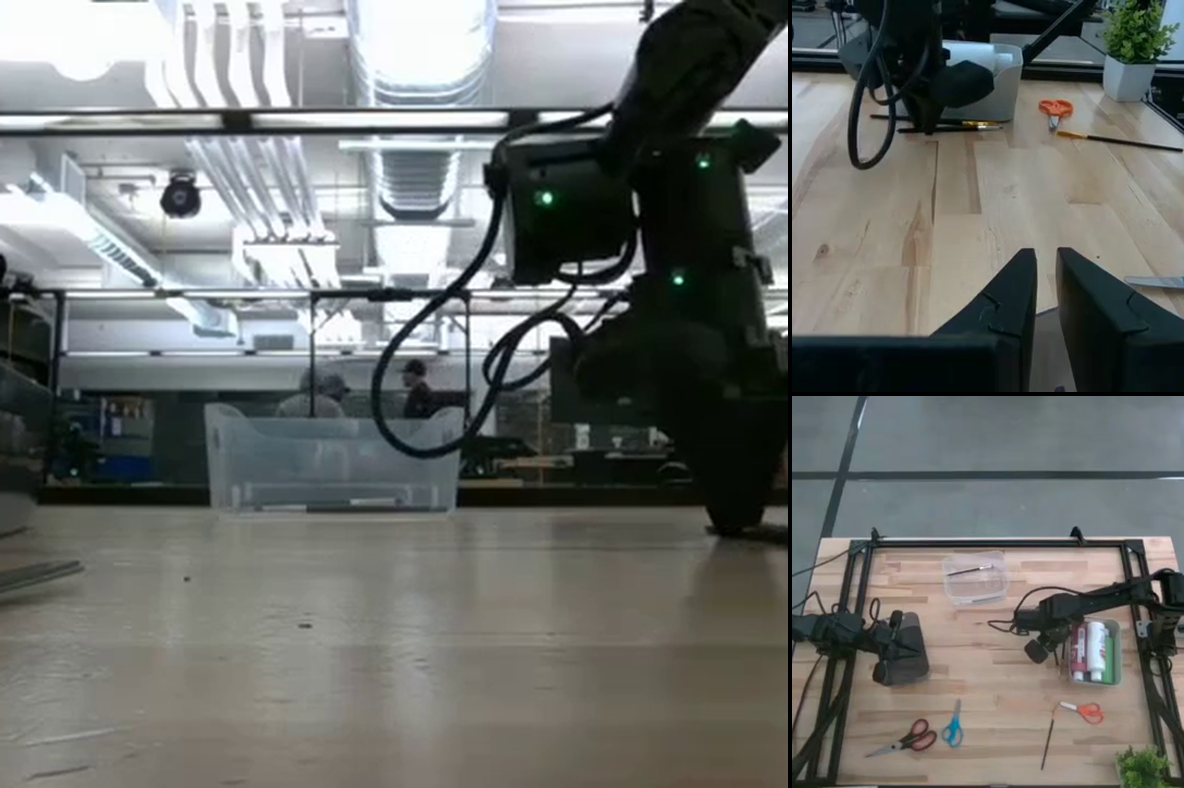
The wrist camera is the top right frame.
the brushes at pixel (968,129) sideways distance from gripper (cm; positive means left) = 7.2
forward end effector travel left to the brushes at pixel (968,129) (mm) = 365
